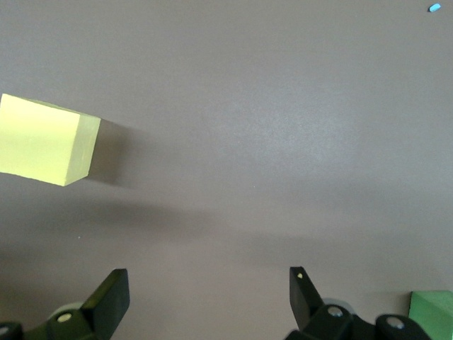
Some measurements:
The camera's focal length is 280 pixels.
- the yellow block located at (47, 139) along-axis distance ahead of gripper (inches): 2.9
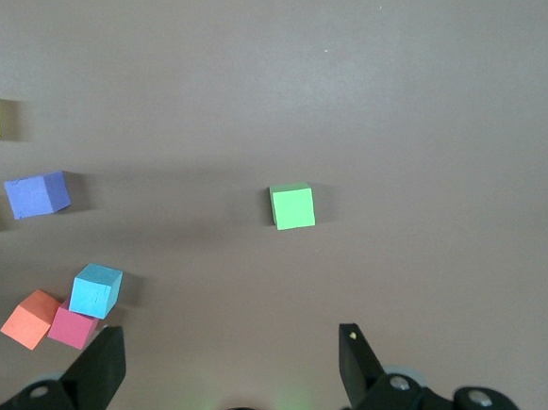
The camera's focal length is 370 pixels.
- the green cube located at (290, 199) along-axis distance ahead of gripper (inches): 15.5
